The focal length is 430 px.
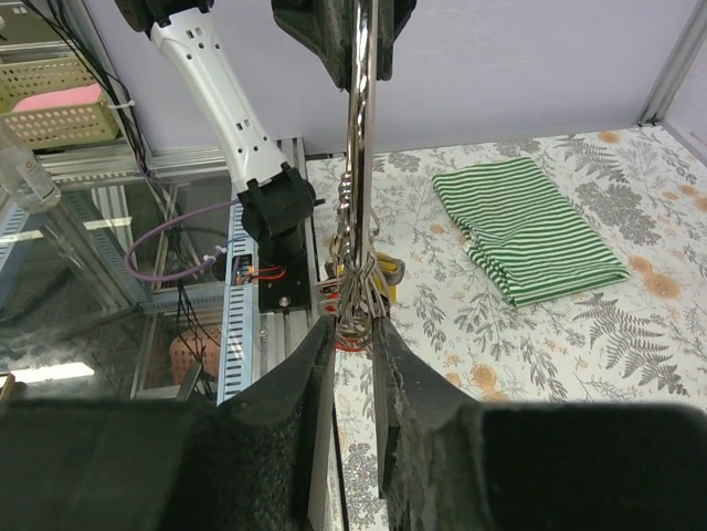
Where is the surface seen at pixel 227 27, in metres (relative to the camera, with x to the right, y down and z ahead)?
(-0.203, -0.379, 0.668)

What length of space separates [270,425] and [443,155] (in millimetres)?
800

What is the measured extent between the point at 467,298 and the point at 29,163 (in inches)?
27.18

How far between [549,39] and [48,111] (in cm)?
92.0

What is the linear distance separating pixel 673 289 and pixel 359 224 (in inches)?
24.13

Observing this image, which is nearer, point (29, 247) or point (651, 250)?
point (651, 250)

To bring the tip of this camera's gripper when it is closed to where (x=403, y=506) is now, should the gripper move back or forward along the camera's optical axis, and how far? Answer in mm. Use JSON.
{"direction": "back", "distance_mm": 83}

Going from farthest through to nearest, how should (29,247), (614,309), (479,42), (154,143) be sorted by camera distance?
1. (154,143)
2. (479,42)
3. (29,247)
4. (614,309)

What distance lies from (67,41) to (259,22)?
0.910ft

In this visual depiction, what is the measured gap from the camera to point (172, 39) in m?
0.443

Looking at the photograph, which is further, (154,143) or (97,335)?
(154,143)

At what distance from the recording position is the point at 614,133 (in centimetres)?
82.8

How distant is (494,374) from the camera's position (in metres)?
0.512

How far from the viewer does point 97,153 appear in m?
0.822

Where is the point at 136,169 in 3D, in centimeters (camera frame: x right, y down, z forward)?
(-40.4, -18.4, 78.5)

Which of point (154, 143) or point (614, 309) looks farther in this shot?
point (154, 143)

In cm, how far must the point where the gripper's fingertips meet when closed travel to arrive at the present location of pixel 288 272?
46.8

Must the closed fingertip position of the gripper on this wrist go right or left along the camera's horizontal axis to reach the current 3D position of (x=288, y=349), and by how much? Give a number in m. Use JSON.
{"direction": "left", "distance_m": 0.085}

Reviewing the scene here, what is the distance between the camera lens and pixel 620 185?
2.390 ft

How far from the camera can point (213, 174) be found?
0.802 meters

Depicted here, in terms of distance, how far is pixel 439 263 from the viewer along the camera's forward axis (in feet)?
2.049

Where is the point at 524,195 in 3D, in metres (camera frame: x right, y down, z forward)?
(0.270, -0.122, 0.698)

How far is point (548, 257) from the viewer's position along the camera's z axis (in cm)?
60.8

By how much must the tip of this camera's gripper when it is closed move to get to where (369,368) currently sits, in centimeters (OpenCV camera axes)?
(1.5, 9.9, 37.0)

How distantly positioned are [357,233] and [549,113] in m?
0.865

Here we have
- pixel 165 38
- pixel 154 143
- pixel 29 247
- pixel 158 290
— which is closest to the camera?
pixel 165 38

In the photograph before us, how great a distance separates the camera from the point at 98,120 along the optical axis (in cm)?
80.3
